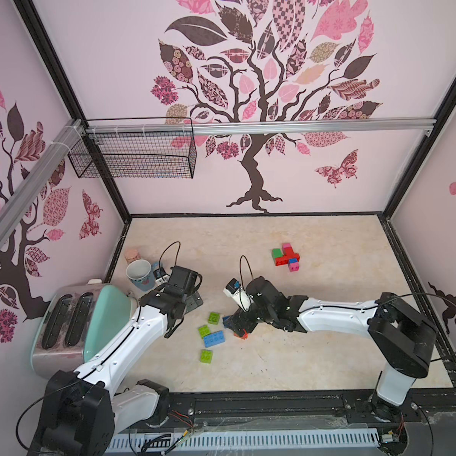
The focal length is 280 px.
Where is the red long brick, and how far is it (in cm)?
(279, 261), 105.6 cm
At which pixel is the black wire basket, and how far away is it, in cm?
(98, 155), 100.0 cm
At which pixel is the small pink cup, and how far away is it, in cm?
(131, 255), 95.6 cm
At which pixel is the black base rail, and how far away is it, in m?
(211, 410), 0.765 m
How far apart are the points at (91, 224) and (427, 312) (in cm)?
124.8
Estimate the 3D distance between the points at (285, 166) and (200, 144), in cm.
34.2
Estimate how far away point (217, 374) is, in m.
0.82
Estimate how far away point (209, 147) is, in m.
1.03
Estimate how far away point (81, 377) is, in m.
0.42
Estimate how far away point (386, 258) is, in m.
1.09
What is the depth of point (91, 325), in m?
0.72
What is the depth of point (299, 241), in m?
1.15
